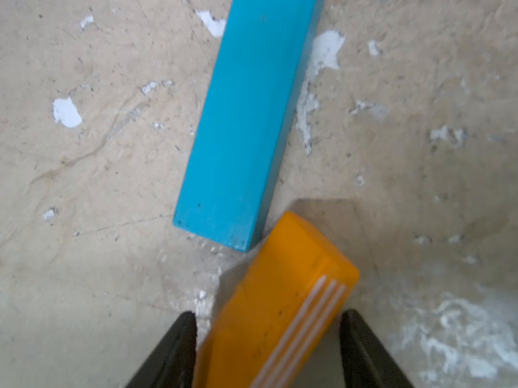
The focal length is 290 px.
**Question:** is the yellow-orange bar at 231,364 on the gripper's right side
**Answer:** no

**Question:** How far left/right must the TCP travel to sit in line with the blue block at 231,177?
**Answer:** 13 mm to the left

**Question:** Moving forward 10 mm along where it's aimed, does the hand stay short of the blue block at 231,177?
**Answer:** yes

